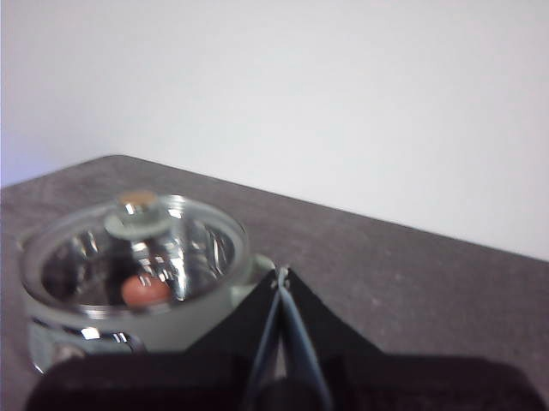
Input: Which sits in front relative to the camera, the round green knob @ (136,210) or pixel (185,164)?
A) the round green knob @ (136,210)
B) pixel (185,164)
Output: A
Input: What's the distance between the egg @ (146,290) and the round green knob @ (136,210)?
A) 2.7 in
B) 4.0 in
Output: B
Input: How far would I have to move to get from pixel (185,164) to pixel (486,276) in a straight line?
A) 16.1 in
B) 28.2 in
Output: B
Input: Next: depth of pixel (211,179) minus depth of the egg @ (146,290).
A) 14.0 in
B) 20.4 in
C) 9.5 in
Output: B
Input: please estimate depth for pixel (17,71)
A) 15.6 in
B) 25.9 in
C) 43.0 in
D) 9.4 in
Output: C
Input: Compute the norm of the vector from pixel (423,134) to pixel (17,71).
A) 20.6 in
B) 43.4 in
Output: B
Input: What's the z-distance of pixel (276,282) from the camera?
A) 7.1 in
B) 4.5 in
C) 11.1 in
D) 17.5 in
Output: B
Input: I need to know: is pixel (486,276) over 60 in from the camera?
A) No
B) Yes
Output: A
